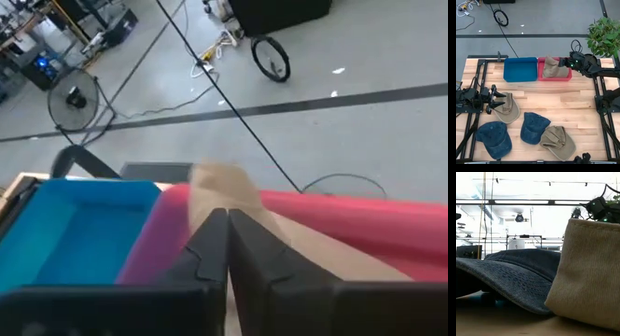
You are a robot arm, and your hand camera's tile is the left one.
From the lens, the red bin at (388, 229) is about 0.21 meters away.
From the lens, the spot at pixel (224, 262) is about 0.07 meters away.
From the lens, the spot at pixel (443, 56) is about 1.36 meters away.
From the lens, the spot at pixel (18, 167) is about 3.06 meters away.
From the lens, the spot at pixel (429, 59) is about 1.39 meters away.
